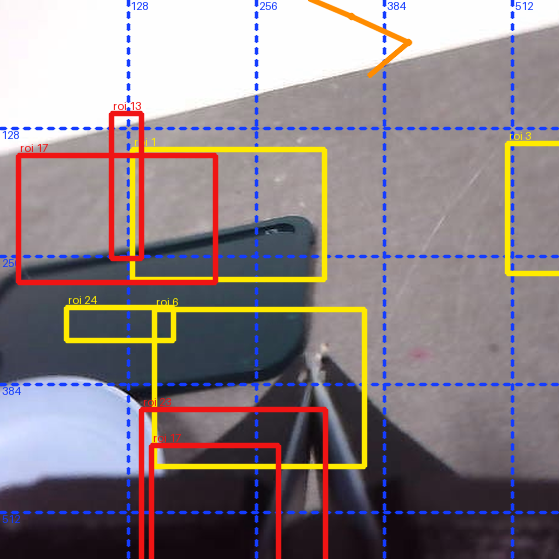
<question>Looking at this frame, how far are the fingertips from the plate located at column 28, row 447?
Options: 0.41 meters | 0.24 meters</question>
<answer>0.24 meters</answer>
